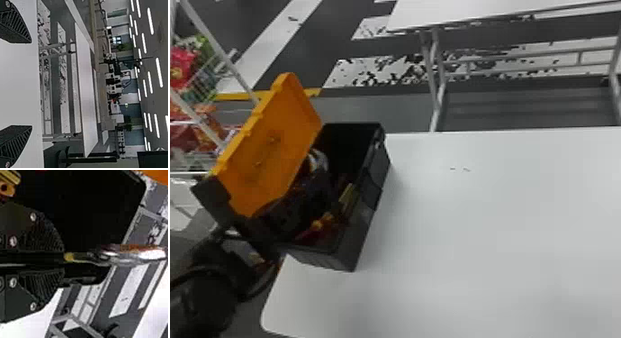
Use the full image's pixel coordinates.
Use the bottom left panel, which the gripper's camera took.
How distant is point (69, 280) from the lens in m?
0.36

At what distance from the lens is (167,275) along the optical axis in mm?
1165

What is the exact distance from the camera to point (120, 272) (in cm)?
250.7

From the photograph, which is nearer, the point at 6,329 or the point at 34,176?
the point at 34,176

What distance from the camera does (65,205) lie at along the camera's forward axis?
43.1 centimetres

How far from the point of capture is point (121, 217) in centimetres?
40.0

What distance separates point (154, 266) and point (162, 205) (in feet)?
2.94

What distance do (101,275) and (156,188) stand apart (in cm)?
205.1

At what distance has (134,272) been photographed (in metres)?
2.76

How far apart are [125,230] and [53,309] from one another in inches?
11.95

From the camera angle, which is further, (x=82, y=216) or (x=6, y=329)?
(x=6, y=329)

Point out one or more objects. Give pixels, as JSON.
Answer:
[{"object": "wrench", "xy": [135, 256]}]

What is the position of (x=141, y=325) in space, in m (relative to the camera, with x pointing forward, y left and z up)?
(1.218, -0.281, -0.354)

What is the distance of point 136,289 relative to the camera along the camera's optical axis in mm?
3006

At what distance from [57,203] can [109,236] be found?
0.10 metres

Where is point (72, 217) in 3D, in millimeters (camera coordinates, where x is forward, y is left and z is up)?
(429, 16, 59)

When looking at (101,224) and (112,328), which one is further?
(112,328)

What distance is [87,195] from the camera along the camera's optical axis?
418 mm
